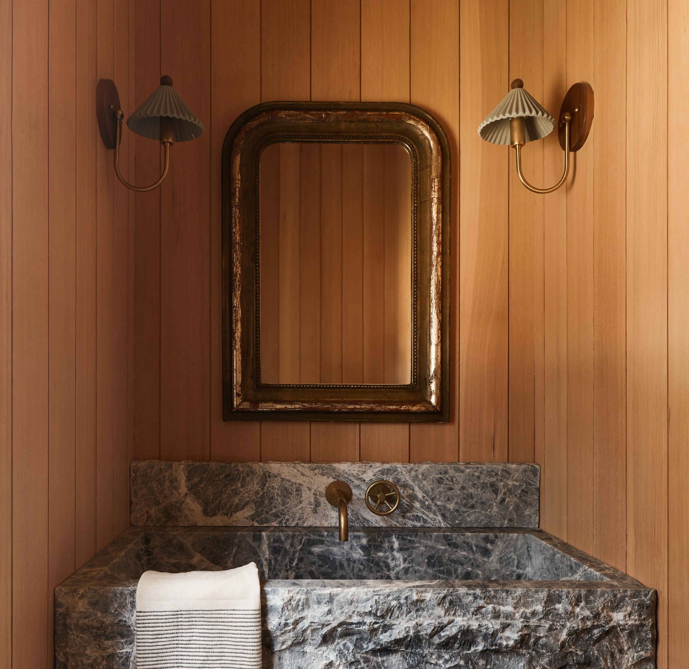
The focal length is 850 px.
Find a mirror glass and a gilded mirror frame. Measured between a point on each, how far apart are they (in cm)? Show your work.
Mirror glass: pixel (335, 264), depth ≈ 176.4 cm
Gilded mirror frame: pixel (423, 264), depth ≈ 177.7 cm
Gap across the image ≈ 18.2 cm
Depth gap = 177.7 - 176.4 = 1.3 cm
Total distance = √(gap across the image² + depth gap²) = √(18.2² + 1.3²) = 18.2 cm
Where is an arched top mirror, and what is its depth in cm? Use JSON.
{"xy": [335, 264], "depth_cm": 176.4}
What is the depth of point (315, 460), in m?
1.774
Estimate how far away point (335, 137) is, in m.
1.774
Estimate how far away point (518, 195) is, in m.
1.785
